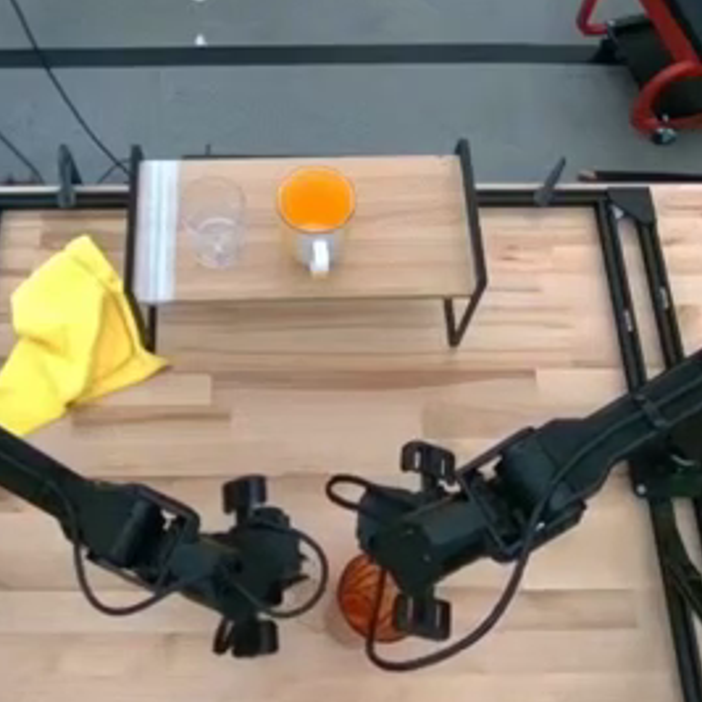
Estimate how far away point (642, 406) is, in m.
0.64
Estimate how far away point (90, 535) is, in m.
0.72
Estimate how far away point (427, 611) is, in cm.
74.4
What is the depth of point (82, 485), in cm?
72.7
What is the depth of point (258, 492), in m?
0.88
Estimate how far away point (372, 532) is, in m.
0.73
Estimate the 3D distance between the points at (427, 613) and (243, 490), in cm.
23.7
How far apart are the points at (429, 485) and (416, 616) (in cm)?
12.6
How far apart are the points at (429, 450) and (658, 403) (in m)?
0.24
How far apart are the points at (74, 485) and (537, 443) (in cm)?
38.7
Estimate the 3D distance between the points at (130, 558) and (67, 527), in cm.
6.2
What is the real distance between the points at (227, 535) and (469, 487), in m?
0.27
